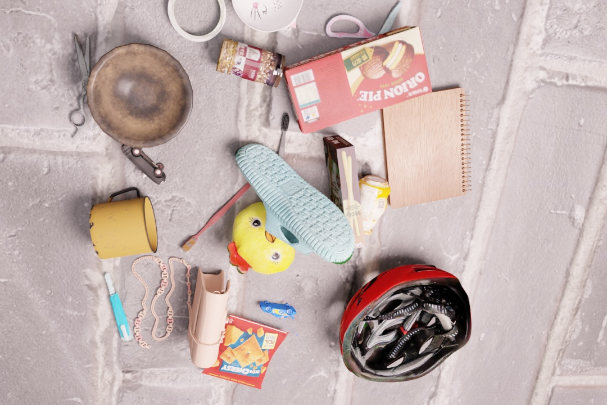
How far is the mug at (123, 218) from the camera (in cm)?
89.4
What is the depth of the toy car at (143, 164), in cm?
88.8
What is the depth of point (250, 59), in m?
0.831
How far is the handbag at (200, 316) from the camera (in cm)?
95.2
